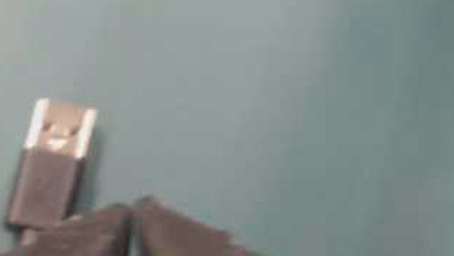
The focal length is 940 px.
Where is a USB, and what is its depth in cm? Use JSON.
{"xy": [52, 164], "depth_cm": 19.9}
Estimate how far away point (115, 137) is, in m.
0.206
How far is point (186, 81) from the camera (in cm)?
21.3
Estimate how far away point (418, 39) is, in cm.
21.9
